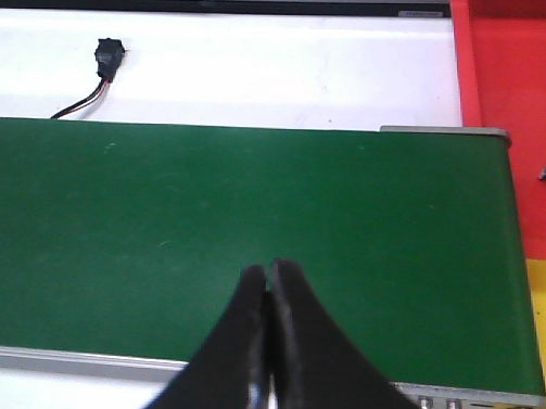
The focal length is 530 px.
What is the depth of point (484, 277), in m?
0.283
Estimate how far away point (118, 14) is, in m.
0.510
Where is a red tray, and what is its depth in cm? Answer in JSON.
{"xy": [535, 36], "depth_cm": 44.9}
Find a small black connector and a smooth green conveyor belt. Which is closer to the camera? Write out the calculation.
Small black connector: at (111, 50), depth ≈ 47.0 cm
Smooth green conveyor belt: at (77, 237), depth ≈ 31.5 cm
Depths: 31.5 < 47.0
Answer: smooth green conveyor belt
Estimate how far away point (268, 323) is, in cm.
9.1
